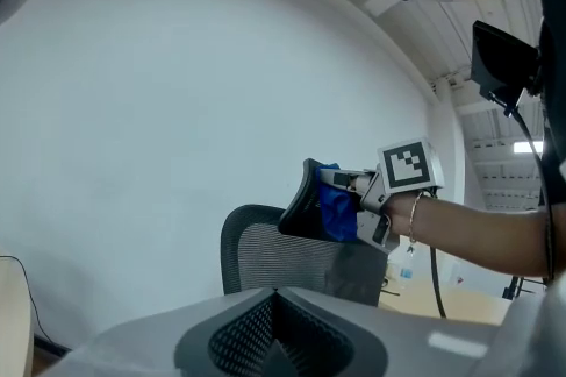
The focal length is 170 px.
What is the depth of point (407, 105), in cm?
118.1
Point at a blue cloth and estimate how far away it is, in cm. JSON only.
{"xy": [337, 210], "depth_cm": 28.2}
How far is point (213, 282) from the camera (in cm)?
65.5
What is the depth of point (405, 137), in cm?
114.7
